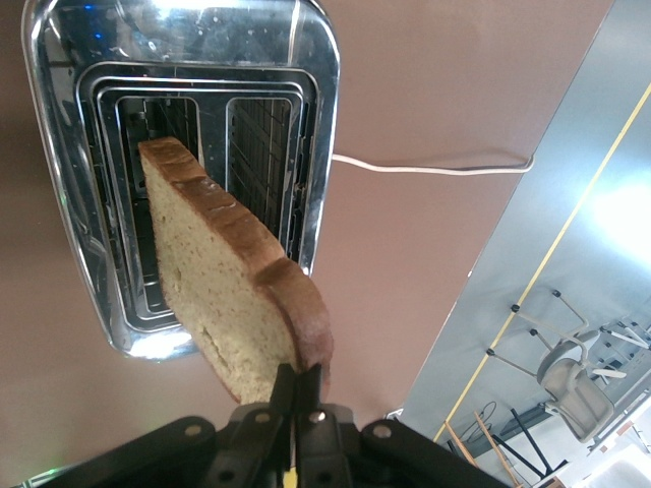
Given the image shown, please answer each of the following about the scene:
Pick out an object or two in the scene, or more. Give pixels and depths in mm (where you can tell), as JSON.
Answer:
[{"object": "bread", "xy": [229, 291], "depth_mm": 173}, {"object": "white cord", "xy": [427, 169]}]

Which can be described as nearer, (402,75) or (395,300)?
(402,75)

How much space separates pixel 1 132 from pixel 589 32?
73.0cm

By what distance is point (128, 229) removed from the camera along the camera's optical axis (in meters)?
0.22

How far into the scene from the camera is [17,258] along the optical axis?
37.4cm

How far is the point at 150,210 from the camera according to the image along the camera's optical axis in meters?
0.22

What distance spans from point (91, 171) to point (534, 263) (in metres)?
3.07

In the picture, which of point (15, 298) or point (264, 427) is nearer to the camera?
point (264, 427)

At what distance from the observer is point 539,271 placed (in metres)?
2.92

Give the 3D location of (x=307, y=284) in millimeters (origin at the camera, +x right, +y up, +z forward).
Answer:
(-8, -15, 156)

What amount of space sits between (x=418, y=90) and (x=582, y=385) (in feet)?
9.92

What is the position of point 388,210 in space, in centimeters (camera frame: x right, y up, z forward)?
(8.8, 5.1, 58.3)

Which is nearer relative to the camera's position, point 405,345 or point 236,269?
point 236,269

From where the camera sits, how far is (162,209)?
20.3cm

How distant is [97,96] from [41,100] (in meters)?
0.02

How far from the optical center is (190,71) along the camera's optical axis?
0.19m

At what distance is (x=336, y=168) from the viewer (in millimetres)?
496

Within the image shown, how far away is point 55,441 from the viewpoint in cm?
52.4
